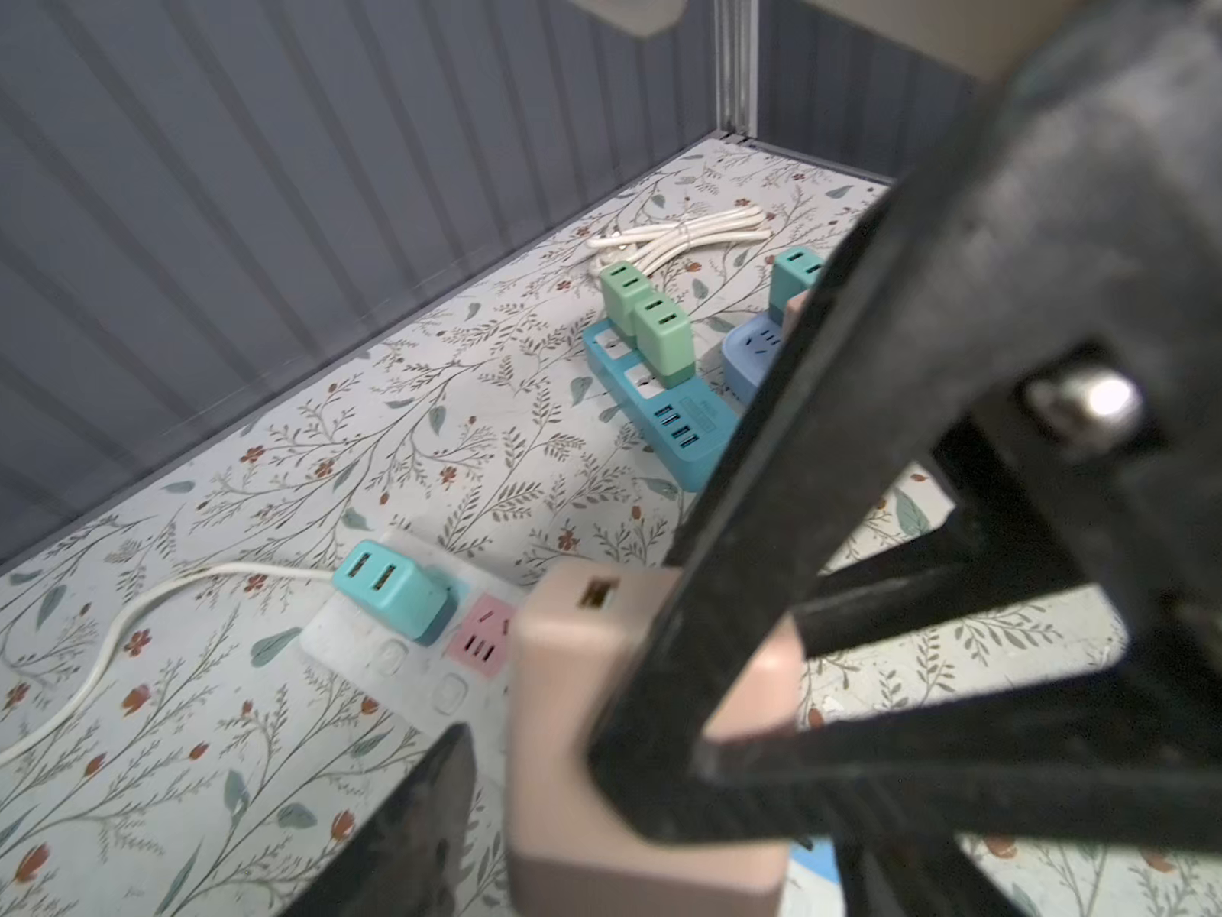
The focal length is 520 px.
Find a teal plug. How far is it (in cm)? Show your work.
Location: (399, 594)
Edges: (348, 555), (435, 619)
Apparent size = √((435 − 348)² + (619 − 555)²) = 108 px
Real size ≈ 5.1 cm
Depth = focal length × real size ÷ apparent size = 520 × 5.1 ÷ 108 = 24.6 cm
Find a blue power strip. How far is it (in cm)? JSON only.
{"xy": [684, 422], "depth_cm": 33.8}
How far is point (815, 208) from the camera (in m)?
0.526
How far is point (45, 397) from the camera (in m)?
0.390
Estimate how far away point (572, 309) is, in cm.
48.2
